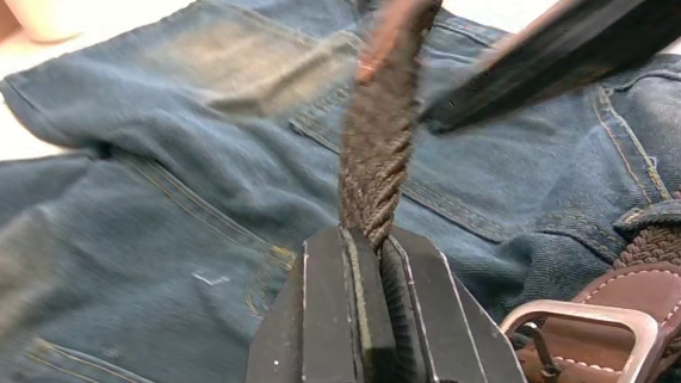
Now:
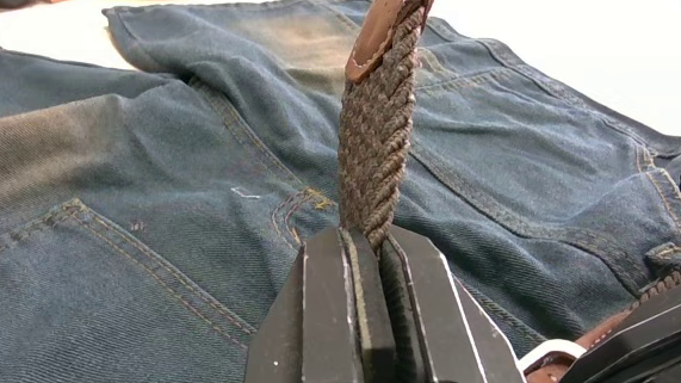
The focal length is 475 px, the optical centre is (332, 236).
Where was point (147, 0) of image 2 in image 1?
[36, 52]
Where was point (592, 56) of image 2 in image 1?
out of view
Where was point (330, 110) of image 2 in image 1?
[267, 137]
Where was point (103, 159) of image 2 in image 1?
[50, 284]
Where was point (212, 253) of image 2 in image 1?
[199, 360]
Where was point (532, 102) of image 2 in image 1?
[471, 62]
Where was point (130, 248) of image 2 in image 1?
[114, 381]
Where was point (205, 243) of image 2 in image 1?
[189, 351]
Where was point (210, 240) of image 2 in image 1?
[192, 345]
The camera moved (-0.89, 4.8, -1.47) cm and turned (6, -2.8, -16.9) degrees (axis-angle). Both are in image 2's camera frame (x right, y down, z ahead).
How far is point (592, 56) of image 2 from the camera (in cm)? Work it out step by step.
Match in image 1: out of view, so can't triangulate
Estimated depth: about 43.7 cm
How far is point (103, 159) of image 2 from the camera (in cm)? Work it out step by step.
Match in image 1: (50, 284)
Lens distortion: small
Corrected for the turn = (50, 284) rotated by (-6, 2.8, 16.9) degrees = (70, 253)
Disparity in y = 253 - 159 = 94 px
Pixels from centre = 253 - 236 = 17 px
Depth = (focal length * move down - pixels from centre * move ahead) / disparity = (475 * 4.8 - 17 * (-1.47)) / 94 = (2280 - (-24.99)) / 94 = 2304.99 / 94 = 24.5 cm
